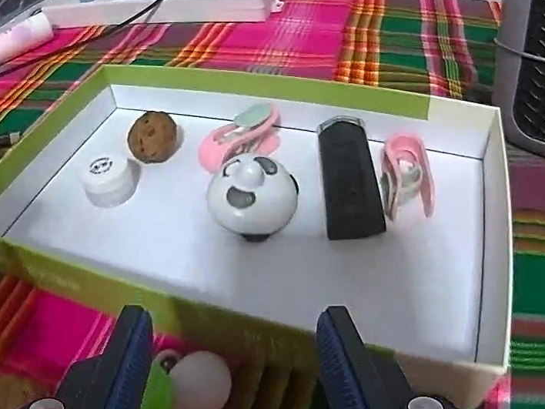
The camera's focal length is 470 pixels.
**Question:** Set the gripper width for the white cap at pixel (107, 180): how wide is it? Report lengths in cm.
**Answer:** 3.0 cm.

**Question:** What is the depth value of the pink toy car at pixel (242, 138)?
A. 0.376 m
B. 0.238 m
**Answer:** B. 0.238 m

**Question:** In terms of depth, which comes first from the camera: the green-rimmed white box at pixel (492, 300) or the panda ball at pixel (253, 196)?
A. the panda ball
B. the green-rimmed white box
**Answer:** B. the green-rimmed white box

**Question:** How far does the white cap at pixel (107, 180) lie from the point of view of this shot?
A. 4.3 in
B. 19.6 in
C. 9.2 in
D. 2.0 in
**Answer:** C. 9.2 in

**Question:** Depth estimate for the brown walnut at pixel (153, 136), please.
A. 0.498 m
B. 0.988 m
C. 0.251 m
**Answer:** C. 0.251 m

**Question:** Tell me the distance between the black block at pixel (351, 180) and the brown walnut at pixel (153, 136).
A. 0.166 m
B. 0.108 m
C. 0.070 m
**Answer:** B. 0.108 m

